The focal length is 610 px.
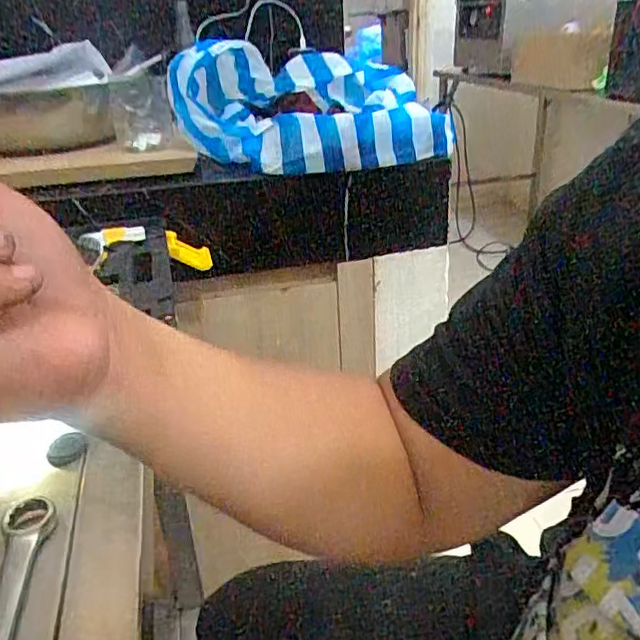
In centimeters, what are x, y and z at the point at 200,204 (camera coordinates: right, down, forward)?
(-15.0, -14.5, 76.8)

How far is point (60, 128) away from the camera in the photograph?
0.841m

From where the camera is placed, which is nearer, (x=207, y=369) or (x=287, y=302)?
(x=207, y=369)

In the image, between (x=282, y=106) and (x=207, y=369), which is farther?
(x=282, y=106)

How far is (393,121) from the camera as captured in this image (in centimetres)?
75.8

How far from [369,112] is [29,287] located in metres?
0.592

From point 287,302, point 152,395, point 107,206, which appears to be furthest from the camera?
point 287,302

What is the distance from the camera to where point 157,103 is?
0.803 meters

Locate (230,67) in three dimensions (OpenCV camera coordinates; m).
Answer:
(-0.112, -0.316, 0.765)

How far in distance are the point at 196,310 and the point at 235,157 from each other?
210 mm

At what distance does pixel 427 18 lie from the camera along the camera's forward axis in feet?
7.283

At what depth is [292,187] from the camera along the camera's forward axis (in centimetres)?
77.5

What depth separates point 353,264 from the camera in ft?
2.771

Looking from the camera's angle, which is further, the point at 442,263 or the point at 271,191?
the point at 442,263

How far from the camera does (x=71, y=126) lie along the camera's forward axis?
0.833 m

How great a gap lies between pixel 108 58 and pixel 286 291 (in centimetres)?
41.9

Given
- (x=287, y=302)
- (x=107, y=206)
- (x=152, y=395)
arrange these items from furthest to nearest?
(x=287, y=302)
(x=107, y=206)
(x=152, y=395)

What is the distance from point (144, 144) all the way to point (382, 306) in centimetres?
39.9

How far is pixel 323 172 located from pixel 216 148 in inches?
5.83

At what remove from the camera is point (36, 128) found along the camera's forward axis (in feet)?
2.775

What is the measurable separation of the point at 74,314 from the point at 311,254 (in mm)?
645

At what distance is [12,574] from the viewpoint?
316 mm

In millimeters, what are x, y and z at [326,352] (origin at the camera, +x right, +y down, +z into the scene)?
(10, 50, 942)
